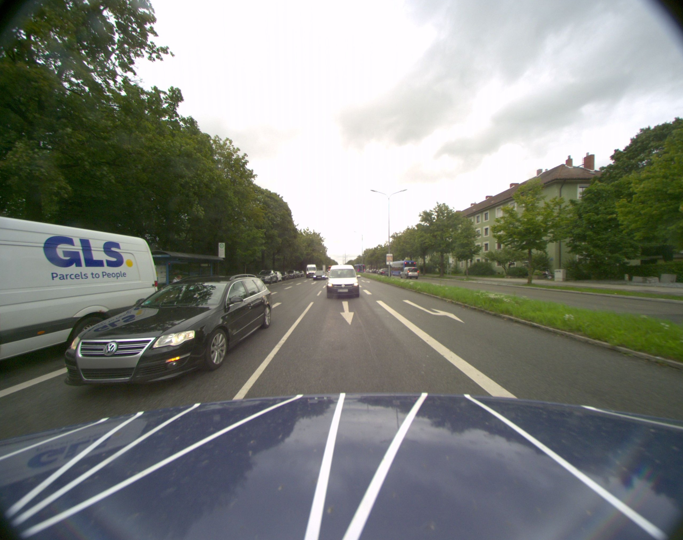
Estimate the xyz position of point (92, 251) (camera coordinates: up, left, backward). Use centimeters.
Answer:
(39, 545, -536)

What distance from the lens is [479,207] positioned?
52.4m

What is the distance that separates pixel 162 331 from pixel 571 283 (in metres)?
30.6

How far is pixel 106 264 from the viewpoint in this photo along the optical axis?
5630 mm

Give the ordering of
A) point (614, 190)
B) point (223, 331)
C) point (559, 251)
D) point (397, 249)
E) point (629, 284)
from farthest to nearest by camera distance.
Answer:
point (397, 249)
point (559, 251)
point (614, 190)
point (629, 284)
point (223, 331)

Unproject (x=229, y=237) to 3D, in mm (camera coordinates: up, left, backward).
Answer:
(3048, 10499, -22921)

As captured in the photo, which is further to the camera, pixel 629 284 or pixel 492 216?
pixel 492 216

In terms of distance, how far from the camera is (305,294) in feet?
52.8

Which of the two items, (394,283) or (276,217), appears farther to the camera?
(276,217)

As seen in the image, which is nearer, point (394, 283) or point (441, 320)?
point (441, 320)

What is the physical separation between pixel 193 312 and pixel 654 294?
23.5 meters

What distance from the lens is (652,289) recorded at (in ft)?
52.6

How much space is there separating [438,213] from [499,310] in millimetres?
34569

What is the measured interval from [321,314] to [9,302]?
275 inches

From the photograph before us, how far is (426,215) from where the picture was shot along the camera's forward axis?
126 feet

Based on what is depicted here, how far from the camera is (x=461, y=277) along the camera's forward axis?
38243mm

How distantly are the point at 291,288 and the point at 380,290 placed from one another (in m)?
8.90

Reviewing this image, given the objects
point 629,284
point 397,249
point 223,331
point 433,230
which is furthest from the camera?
point 397,249

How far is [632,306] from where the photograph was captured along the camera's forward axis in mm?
11017

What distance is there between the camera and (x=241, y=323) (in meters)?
4.81

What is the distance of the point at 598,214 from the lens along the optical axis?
67.4ft

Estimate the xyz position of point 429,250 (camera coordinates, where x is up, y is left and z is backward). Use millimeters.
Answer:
(3814, -17358, -47235)

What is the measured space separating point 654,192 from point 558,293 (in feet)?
25.3
